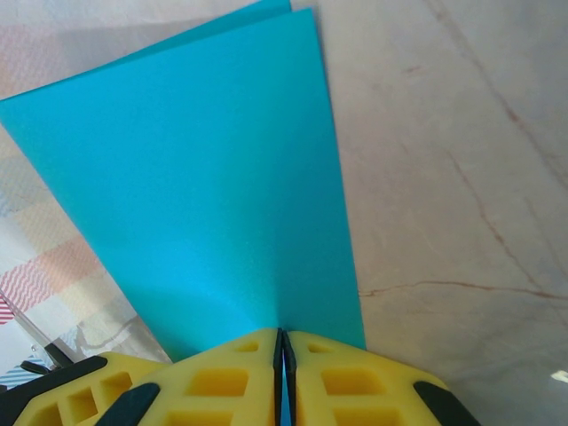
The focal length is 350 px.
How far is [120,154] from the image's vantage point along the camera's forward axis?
8.6 cm

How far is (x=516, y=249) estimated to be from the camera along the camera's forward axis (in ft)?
0.154

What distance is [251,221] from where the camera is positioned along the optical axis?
0.075 meters

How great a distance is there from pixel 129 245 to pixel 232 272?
0.136ft

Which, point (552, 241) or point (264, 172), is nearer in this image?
point (552, 241)

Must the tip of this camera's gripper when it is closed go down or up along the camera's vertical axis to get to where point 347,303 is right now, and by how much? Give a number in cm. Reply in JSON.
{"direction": "up", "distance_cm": 1.7}

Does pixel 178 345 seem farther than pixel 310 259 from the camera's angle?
Yes

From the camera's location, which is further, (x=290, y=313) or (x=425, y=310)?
(x=290, y=313)

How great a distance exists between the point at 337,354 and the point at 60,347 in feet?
1.520

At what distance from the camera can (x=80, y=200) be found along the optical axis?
4.24 inches

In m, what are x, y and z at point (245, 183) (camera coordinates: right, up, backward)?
(-0.007, 0.006, -0.070)

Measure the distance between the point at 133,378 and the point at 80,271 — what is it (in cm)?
8.4

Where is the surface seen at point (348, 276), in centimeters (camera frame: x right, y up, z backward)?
(1.3, -1.2, -6.8)

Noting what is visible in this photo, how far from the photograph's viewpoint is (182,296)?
11.1 cm

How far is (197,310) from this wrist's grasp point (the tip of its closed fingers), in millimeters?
33

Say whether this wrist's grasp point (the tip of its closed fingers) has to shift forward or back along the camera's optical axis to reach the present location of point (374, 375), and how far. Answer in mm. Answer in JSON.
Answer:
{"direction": "back", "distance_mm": 27}

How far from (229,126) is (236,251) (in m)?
0.031

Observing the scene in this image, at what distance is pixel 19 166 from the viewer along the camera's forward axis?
0.546 ft

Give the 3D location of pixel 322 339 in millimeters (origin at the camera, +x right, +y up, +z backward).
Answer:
(10, -29, -81)

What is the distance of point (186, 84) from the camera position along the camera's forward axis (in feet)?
0.211

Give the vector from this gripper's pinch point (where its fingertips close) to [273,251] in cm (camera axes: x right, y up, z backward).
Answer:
(-0.3, 2.7, 1.7)

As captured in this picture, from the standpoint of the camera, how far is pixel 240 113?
6.1 centimetres

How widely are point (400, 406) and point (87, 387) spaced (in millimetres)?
121

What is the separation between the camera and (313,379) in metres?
0.064

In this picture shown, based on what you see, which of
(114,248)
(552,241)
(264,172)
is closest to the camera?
(552,241)

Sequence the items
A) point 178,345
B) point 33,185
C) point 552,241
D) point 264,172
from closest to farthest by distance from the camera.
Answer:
1. point 552,241
2. point 264,172
3. point 178,345
4. point 33,185
